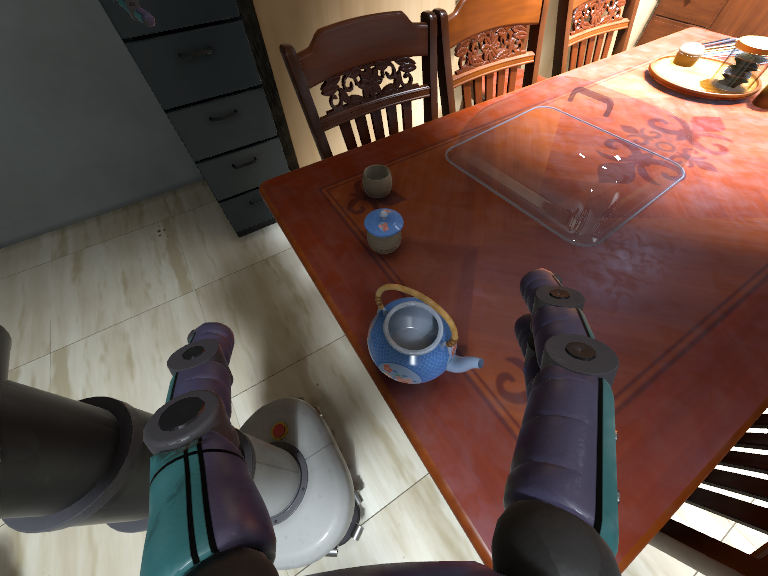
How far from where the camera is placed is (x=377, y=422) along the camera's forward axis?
43.76 inches

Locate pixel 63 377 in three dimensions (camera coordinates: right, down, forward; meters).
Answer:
(-1.295, 0.362, 1.230)

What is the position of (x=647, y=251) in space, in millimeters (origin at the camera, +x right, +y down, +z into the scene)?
(486, -67, 561)

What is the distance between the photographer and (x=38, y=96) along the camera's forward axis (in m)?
1.338

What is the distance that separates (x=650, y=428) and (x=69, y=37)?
2.242 metres

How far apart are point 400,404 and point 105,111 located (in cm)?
202.2

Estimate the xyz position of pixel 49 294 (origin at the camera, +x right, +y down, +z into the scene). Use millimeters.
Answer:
(-1608, 31, 1463)

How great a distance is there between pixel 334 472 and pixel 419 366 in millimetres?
601

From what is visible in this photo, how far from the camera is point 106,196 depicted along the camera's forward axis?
1.732 m

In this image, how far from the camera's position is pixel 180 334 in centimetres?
132.9

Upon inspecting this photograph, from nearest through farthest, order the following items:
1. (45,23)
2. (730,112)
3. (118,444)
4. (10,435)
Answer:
(10,435) < (118,444) < (730,112) < (45,23)

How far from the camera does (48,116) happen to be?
139.6 centimetres

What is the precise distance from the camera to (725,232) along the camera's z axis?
22.97 inches

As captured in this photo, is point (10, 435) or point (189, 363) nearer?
point (189, 363)

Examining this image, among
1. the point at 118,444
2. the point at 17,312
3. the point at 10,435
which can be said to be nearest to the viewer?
the point at 10,435

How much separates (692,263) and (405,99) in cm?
76.5

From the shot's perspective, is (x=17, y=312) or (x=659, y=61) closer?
(x=659, y=61)

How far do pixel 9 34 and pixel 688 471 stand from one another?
2343 mm

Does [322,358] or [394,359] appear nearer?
[394,359]

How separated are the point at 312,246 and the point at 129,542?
1128 mm

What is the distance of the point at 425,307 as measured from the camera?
41.5 cm

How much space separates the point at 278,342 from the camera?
129.8 centimetres

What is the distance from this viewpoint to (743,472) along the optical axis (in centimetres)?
100.3
